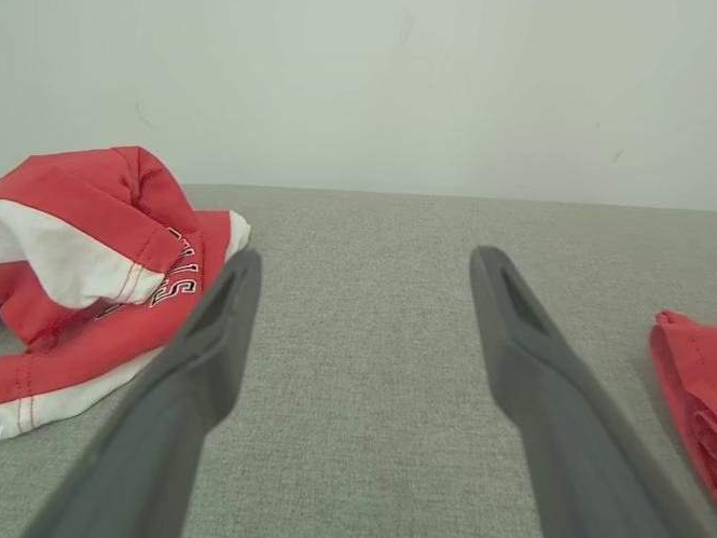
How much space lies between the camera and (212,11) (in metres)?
0.566

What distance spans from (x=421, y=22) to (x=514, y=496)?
0.500m

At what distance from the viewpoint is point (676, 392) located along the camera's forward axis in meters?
0.248

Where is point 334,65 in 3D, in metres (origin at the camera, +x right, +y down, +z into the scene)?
(-0.027, -0.234, 0.585)

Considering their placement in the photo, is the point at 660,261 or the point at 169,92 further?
the point at 169,92

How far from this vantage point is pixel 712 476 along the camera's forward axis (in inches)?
8.78

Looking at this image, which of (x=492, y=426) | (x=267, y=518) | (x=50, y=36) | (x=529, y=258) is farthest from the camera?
(x=50, y=36)

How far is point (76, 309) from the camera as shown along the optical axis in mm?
271

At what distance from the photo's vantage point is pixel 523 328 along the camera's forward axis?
0.088 metres

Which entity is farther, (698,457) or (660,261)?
(660,261)

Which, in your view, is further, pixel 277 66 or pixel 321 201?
pixel 277 66

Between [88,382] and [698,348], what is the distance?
0.298 metres

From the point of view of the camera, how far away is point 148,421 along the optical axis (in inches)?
2.80

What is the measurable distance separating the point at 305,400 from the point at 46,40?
0.581m

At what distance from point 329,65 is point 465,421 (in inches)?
18.19

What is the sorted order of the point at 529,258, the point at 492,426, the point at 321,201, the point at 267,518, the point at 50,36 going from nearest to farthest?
the point at 267,518, the point at 492,426, the point at 529,258, the point at 321,201, the point at 50,36

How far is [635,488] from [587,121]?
61.7 cm

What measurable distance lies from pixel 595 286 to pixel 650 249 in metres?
0.084

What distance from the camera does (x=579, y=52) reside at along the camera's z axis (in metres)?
0.563

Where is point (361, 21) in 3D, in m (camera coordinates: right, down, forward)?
(0.004, -0.275, 0.562)

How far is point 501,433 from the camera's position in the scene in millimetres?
243

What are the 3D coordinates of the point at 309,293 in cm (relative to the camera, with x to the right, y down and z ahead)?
(-3.0, 1.5, 32.9)

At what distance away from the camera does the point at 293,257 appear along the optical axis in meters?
0.368
